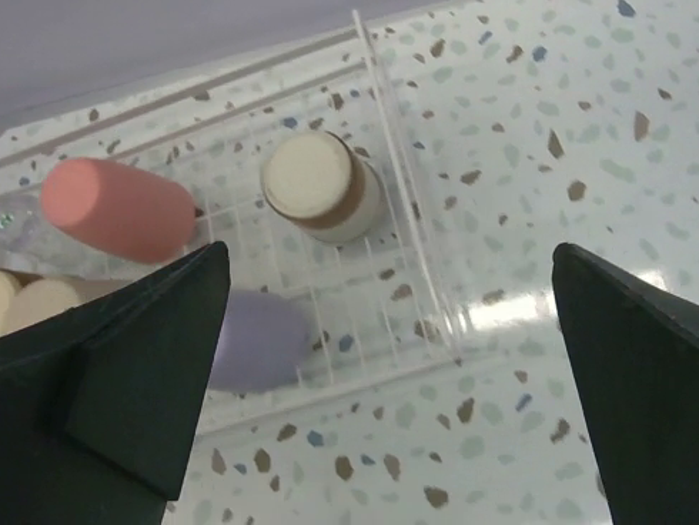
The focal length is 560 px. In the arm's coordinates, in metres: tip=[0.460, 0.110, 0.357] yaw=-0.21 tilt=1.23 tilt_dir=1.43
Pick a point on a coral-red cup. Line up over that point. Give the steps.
Coral-red cup: pixel (129, 211)
Going straight down, the gripper lands at: (482, 350)
Error right in the picture ≈ -0.248 m
Error up in the picture ≈ 0.094 m
Picture right, in the arm's axes = (cos(yaw), sin(yaw)) = (cos(-0.21), sin(-0.21)) = (0.978, -0.208)
Picture up, in the arm's axes = (-sin(yaw), cos(yaw)) = (0.208, 0.978)
Move = error right · picture right + error up · picture up = -0.248 · (0.978, -0.208) + 0.094 · (0.208, 0.978) = (-0.223, 0.144) m
Goal = tip + move = (0.460, 0.110) + (-0.223, 0.144) = (0.237, 0.254) m
Distance to move = √((-0.223)² + 0.144²) = 0.265 m
Lined up before moving (within 0.02 m)? 0.265 ≥ 0.02, so no
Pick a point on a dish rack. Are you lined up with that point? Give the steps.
Dish rack: pixel (375, 300)
Going straight down, the gripper lands at: (482, 350)
Error right in the picture ≈ -0.090 m
Error up in the picture ≈ 0.043 m
Picture right, in the arm's axes = (cos(yaw), sin(yaw)) = (cos(-0.21), sin(-0.21)) = (0.978, -0.208)
Picture up, in the arm's axes = (-sin(yaw), cos(yaw)) = (0.208, 0.978)
Move = error right · picture right + error up · picture up = -0.090 · (0.978, -0.208) + 0.043 · (0.208, 0.978) = (-0.079, 0.061) m
Goal = tip + move = (0.460, 0.110) + (-0.079, 0.061) = (0.381, 0.171) m
Distance to move = √((-0.079)² + 0.061²) = 0.100 m
Lined up (within 0.02 m)? 0.100 ≥ 0.02, so no
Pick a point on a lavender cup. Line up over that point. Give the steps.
Lavender cup: pixel (264, 338)
Going straight down, the gripper lands at: (482, 350)
Error right in the picture ≈ -0.139 m
Error up in the picture ≈ 0.002 m
Picture right, in the arm's axes = (cos(yaw), sin(yaw)) = (cos(-0.21), sin(-0.21)) = (0.978, -0.208)
Picture up, in the arm's axes = (-sin(yaw), cos(yaw)) = (0.208, 0.978)
Move = error right · picture right + error up · picture up = -0.139 · (0.978, -0.208) + 0.002 · (0.208, 0.978) = (-0.136, 0.031) m
Goal = tip + move = (0.460, 0.110) + (-0.136, 0.031) = (0.324, 0.141) m
Distance to move = √((-0.136)² + 0.031²) = 0.139 m
Lined up before moving (within 0.02 m)? 0.139 ≥ 0.02, so no
